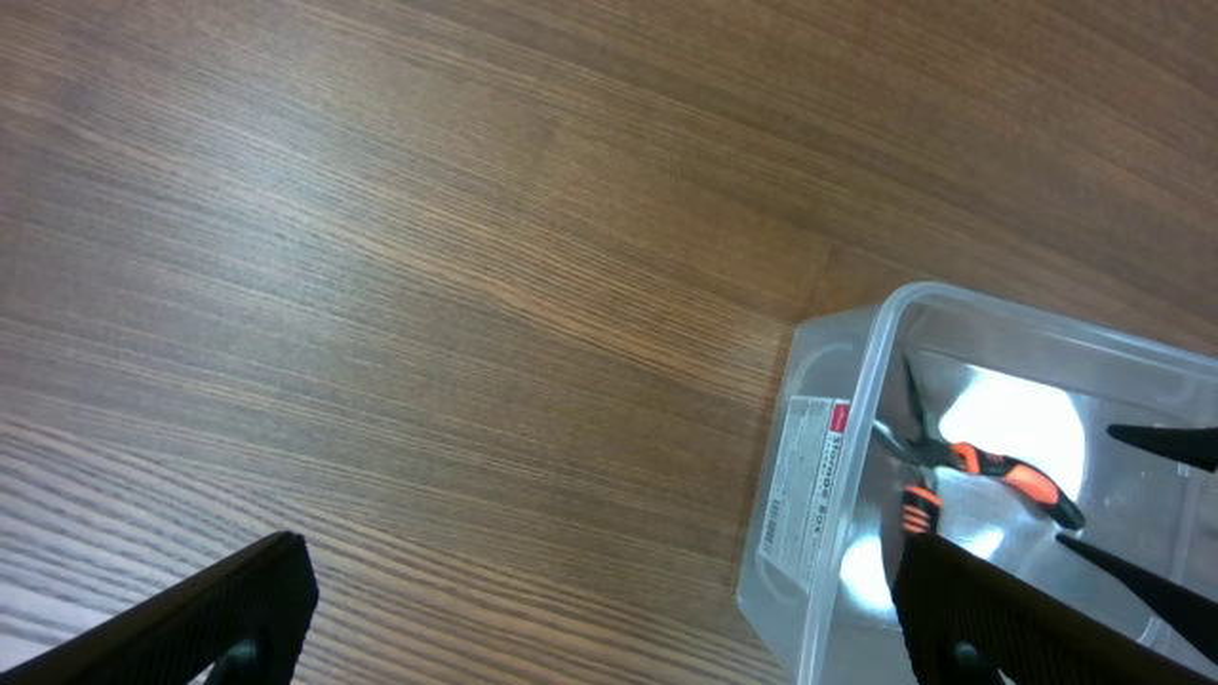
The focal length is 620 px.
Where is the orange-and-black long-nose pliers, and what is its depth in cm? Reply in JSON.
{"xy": [927, 453], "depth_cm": 34.0}
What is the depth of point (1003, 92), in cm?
36.2
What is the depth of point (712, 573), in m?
0.329
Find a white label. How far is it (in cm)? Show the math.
Position in the image: (813, 427)
Endpoints: (784, 573), (820, 398)
Apparent size = √((820 − 784)² + (573 − 398)²) = 179 px
True size ≈ 8.0 cm
Distance = focal length × true size / apparent size = 620 × 8.0 / 179 = 27.7 cm
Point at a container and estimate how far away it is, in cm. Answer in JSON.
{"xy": [1034, 377], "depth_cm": 36.2}
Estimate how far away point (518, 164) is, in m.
0.313
